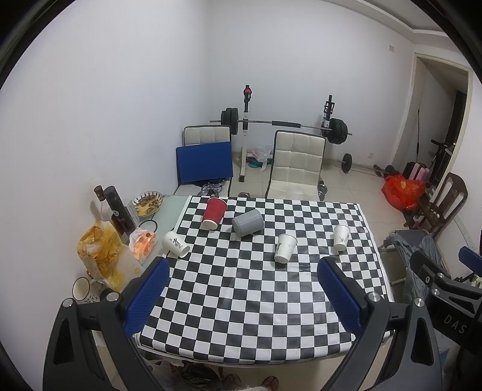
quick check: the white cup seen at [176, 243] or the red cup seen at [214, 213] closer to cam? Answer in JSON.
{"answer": "white cup"}

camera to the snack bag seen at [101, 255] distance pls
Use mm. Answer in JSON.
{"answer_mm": 362}

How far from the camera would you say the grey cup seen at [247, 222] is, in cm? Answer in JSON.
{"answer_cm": 65.3}

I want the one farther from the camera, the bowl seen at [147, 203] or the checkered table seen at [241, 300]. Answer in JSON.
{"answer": "bowl"}

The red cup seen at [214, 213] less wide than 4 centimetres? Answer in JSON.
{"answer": false}

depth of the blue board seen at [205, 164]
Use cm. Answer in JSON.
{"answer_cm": 137.6}

